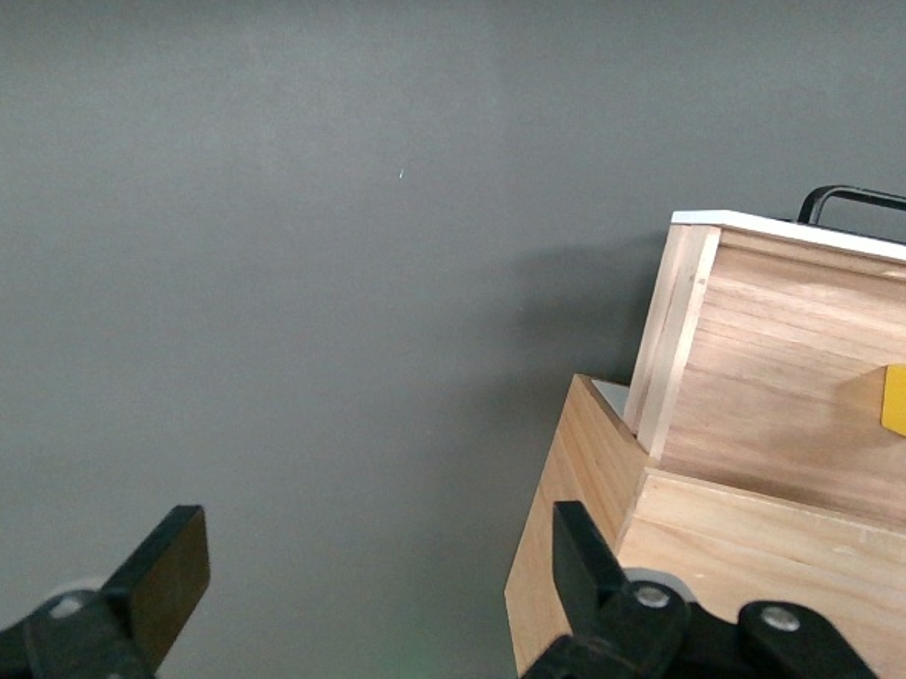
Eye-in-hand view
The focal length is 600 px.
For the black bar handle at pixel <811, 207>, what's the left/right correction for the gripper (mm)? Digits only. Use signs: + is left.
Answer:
-274
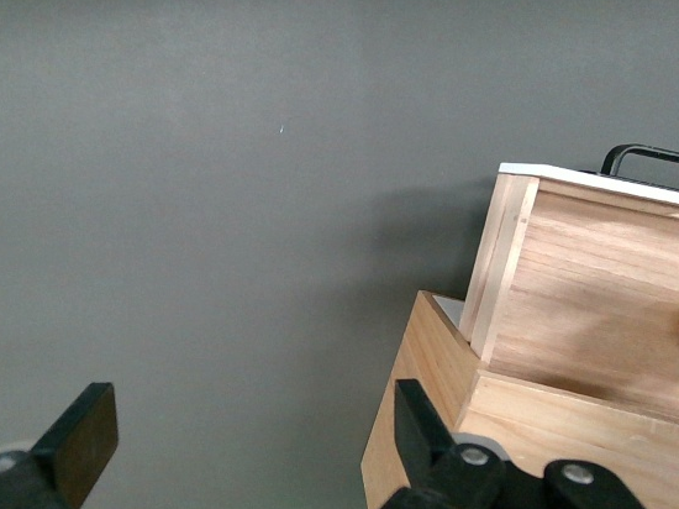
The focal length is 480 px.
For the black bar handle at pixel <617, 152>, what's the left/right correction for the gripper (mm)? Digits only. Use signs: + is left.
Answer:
-288
